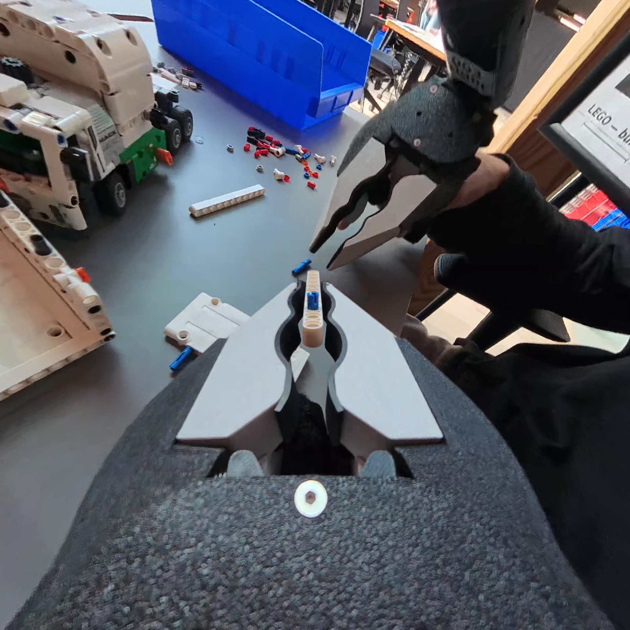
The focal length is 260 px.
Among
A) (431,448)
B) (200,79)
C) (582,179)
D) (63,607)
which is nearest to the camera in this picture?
(63,607)

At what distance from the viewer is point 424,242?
34.2cm

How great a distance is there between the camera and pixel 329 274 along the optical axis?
25.1 cm

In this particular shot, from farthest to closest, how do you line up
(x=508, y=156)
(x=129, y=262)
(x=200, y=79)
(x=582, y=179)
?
(x=582, y=179) > (x=200, y=79) > (x=508, y=156) > (x=129, y=262)

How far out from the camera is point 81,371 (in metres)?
0.144

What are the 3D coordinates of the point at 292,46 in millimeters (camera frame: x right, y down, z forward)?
(-28, -339, 333)

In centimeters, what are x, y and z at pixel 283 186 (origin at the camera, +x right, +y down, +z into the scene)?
(-3.7, -14.9, 30.7)

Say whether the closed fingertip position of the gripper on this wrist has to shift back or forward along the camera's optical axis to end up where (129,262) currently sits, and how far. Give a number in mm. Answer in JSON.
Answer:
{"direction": "forward", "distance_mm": 37}

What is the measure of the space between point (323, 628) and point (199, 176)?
1.050ft

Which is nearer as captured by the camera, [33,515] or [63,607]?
[63,607]

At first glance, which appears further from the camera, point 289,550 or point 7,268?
point 7,268

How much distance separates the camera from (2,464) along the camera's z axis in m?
0.116

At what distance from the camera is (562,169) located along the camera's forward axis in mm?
593

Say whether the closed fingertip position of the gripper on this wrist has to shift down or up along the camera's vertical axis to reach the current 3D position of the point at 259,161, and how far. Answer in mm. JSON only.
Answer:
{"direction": "up", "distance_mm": 173}

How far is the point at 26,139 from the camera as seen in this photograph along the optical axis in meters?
0.148

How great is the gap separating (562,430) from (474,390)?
79 millimetres

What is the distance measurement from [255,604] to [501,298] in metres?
0.449

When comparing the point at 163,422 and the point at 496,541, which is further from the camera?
the point at 163,422

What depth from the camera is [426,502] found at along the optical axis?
4.9cm

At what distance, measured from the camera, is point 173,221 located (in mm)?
224

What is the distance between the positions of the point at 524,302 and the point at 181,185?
45.8cm

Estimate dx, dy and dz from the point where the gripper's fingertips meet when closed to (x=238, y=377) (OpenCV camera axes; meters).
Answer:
(-0.023, 0.034, -0.072)

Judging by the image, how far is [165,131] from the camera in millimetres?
250

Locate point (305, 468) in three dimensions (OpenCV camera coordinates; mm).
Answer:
(-5, 88, 151)

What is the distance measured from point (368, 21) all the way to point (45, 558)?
3570 mm

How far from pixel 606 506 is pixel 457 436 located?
0.825 feet

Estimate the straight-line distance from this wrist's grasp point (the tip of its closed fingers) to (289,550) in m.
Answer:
0.121
